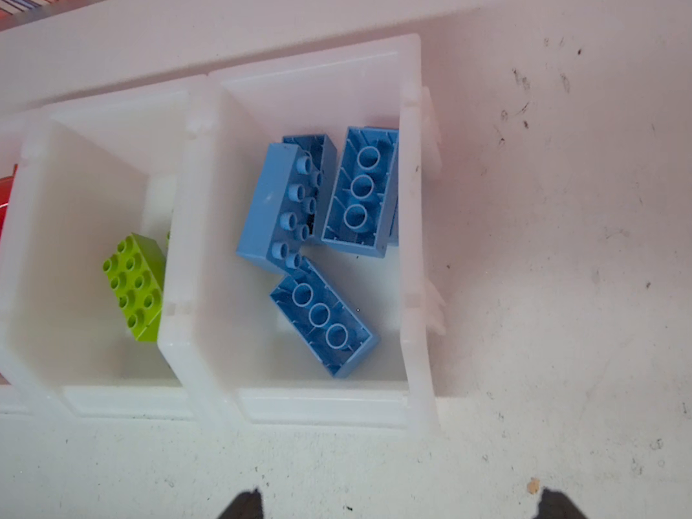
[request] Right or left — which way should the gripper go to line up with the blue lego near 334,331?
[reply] Left
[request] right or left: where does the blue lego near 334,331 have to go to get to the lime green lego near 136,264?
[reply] Left
